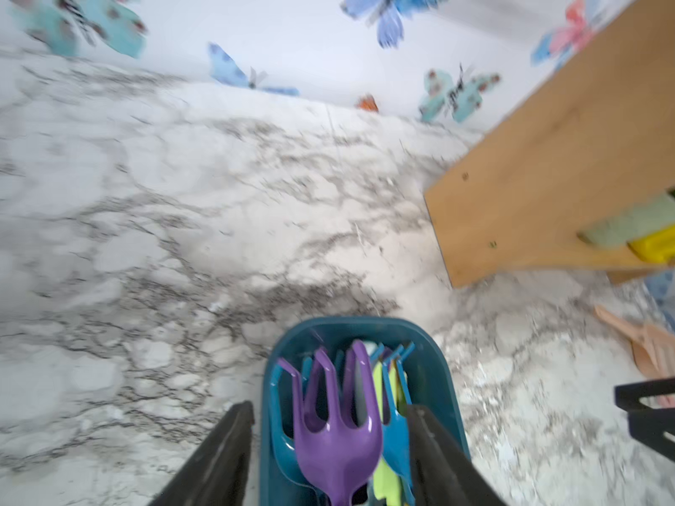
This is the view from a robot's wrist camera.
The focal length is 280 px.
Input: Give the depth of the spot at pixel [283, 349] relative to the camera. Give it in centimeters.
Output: 22.0 cm.
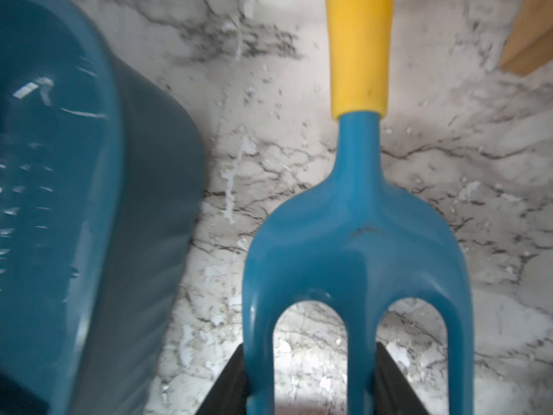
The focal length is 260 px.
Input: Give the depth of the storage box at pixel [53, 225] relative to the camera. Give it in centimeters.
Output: 17.3 cm.
